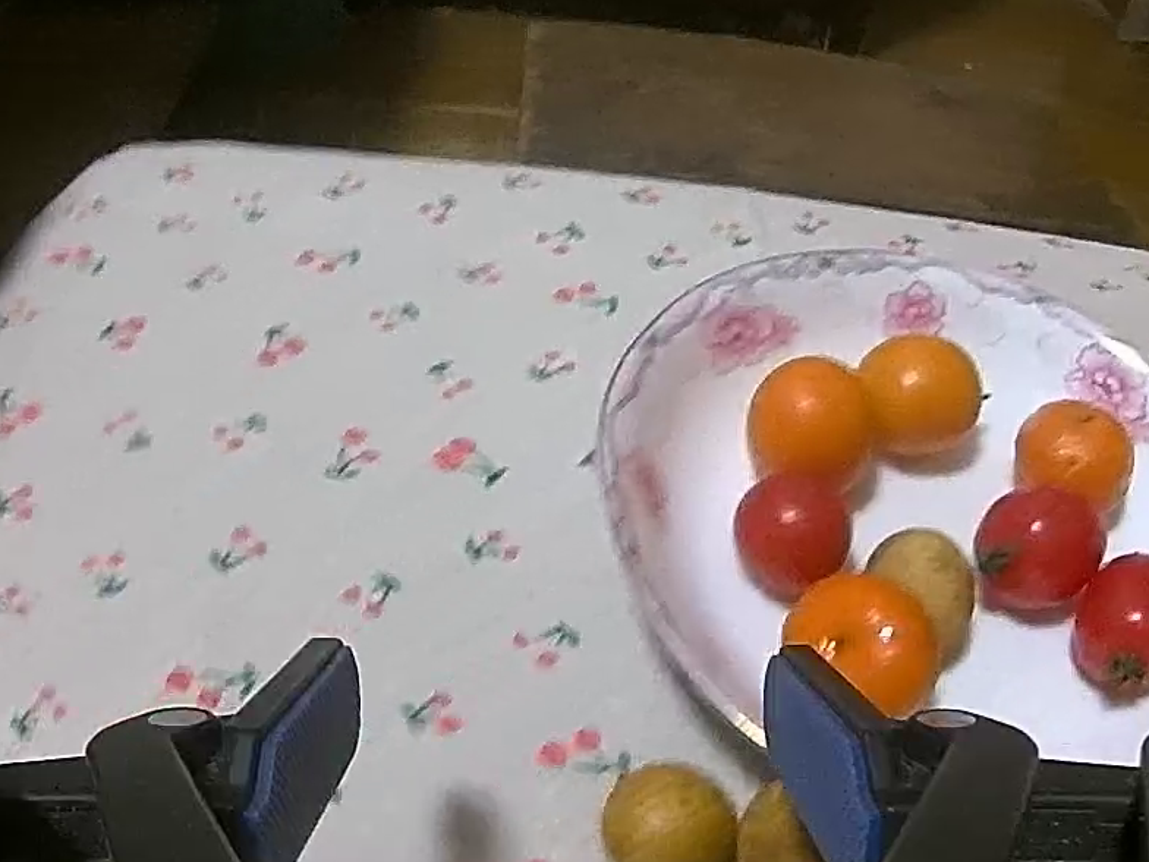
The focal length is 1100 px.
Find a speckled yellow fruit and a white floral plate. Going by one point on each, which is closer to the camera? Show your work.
Speckled yellow fruit: at (664, 814), depth ≈ 19.3 cm
White floral plate: at (673, 463), depth ≈ 26.1 cm
Comparison: 19.3 < 26.1
Answer: speckled yellow fruit
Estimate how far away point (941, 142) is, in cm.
46.0
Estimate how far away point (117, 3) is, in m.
0.466
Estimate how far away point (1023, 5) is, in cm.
130.2
